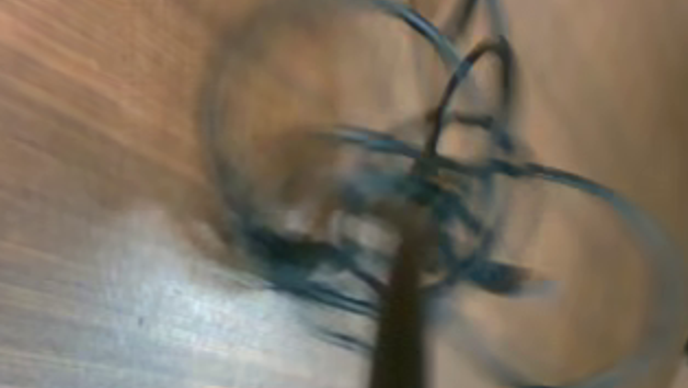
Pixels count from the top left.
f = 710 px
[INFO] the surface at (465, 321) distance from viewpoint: 0.462 meters
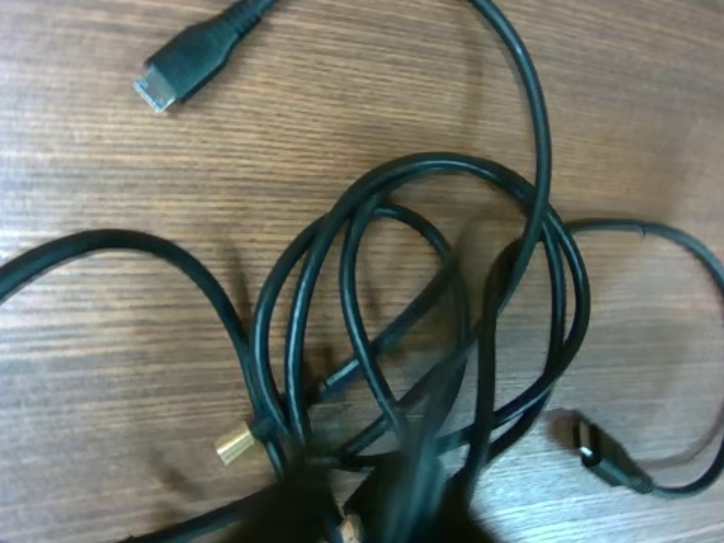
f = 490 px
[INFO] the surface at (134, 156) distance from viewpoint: 0.155 meters
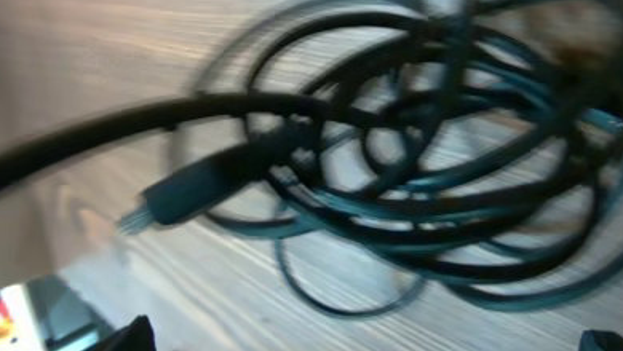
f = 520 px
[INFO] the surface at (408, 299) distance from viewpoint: 0.292 meters
